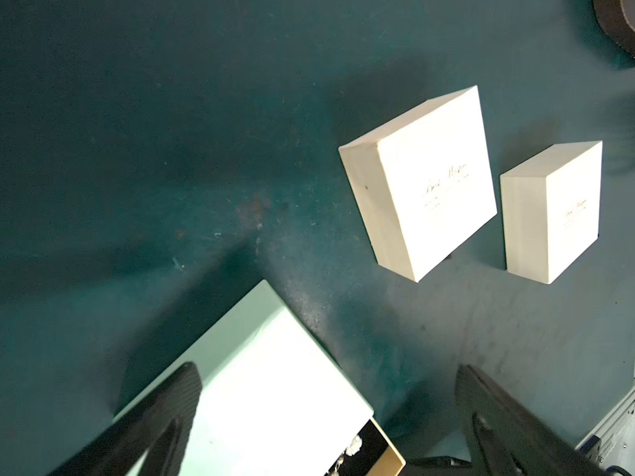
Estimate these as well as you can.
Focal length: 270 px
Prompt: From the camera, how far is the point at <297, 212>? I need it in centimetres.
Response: Somewhere near 15.0 cm.

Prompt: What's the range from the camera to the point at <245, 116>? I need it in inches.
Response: 5.1 in, roughly.

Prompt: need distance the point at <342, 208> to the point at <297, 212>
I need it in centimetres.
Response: About 2.9 cm, straight-line.

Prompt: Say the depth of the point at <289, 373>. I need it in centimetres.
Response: 12.3 cm, roughly.

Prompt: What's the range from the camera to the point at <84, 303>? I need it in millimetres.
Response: Somewhere near 117 mm.

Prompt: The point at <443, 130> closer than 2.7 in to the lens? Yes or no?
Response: no

